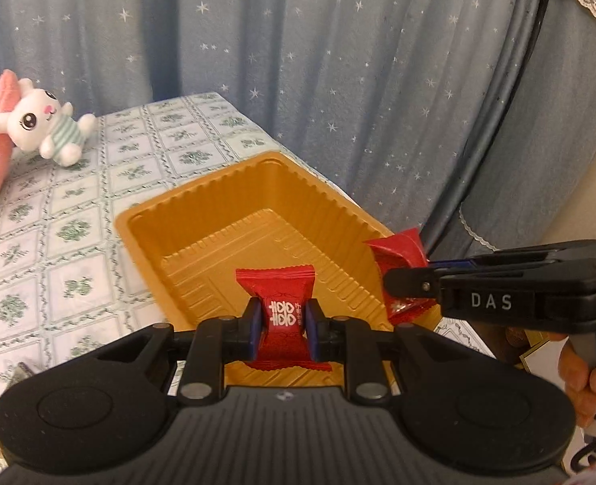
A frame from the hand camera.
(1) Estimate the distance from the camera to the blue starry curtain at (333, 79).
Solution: 28.8 inches
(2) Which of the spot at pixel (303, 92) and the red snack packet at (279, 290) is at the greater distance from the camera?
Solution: the spot at pixel (303, 92)
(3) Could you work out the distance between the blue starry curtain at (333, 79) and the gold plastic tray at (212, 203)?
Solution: 23.9 inches
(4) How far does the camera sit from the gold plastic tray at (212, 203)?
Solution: 12.7 inches
